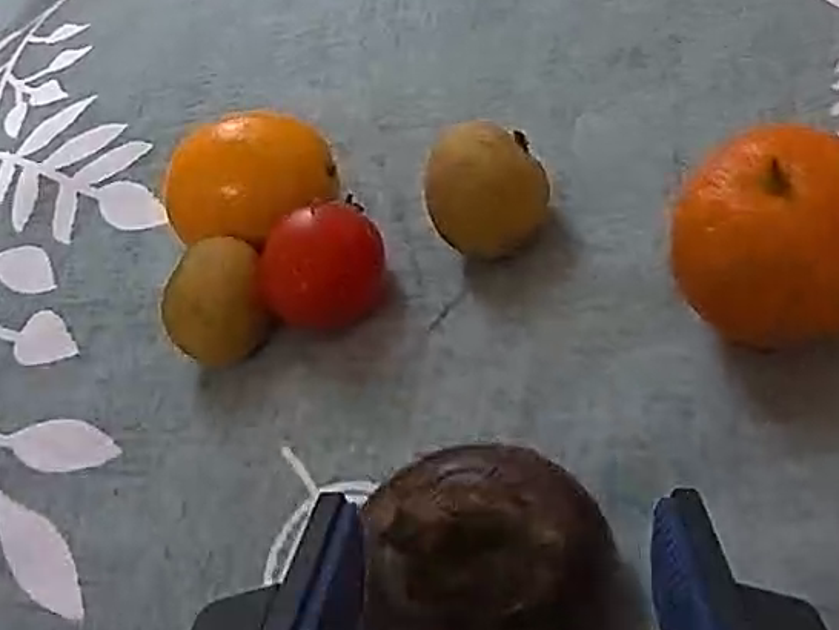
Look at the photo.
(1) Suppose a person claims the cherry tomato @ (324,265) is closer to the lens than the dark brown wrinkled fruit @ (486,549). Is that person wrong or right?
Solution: wrong
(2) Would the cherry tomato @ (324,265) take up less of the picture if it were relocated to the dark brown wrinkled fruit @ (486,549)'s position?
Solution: no
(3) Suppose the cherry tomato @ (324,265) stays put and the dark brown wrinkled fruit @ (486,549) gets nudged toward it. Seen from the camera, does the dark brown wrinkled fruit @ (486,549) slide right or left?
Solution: left
